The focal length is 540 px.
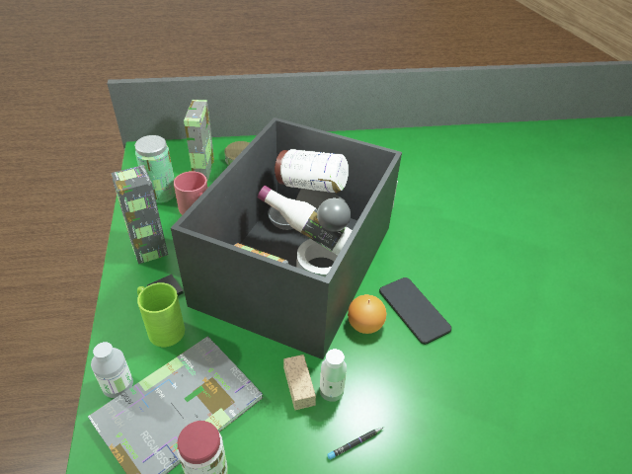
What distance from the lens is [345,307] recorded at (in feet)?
3.505

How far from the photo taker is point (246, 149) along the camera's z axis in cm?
112.1

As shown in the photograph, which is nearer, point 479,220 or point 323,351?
point 323,351

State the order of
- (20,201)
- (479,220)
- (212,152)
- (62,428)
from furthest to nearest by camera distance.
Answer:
1. (20,201)
2. (62,428)
3. (212,152)
4. (479,220)

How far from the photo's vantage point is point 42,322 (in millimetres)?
2082

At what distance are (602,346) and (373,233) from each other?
1.648 feet

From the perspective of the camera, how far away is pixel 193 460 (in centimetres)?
76.1

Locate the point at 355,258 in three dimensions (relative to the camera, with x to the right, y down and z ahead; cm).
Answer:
(7.5, 4.0, 101.6)

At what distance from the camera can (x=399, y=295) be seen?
112.8 centimetres

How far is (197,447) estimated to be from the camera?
0.772 meters

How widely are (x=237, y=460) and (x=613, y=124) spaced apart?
58.08 inches

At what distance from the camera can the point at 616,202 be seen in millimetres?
1382

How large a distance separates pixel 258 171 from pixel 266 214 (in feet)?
0.457

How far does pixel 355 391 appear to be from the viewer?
97.6 cm

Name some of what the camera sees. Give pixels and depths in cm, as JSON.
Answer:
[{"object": "bottle", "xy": [305, 220], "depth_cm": 109.8}, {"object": "box", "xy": [140, 212], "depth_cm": 109.3}, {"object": "jar", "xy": [312, 170], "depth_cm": 111.4}, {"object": "ball", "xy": [334, 214], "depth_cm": 104.0}]

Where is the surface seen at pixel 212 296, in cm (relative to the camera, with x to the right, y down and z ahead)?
(-19.7, 11.4, 103.6)

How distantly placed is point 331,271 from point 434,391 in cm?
31.0

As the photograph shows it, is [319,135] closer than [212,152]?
Yes
